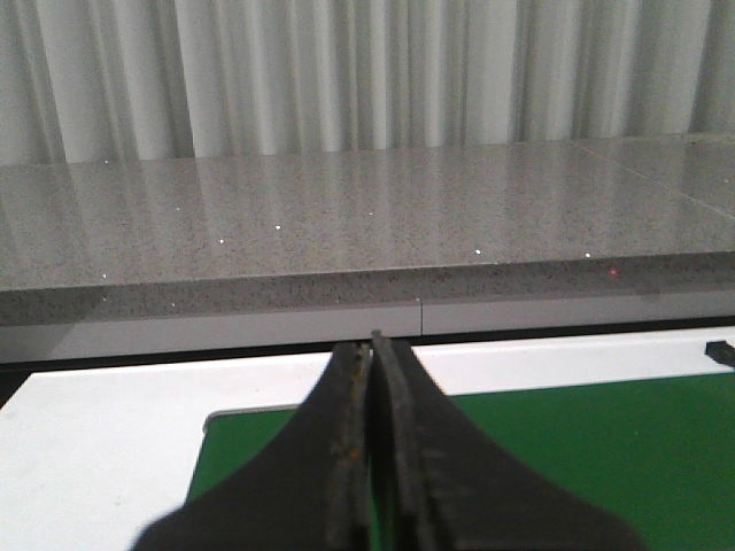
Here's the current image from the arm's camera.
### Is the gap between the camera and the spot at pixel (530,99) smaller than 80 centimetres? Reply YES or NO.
NO

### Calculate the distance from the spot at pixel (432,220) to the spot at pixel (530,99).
55.8 centimetres

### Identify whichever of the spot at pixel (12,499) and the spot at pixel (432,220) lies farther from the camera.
The spot at pixel (432,220)

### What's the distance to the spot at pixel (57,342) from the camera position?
60.3 centimetres

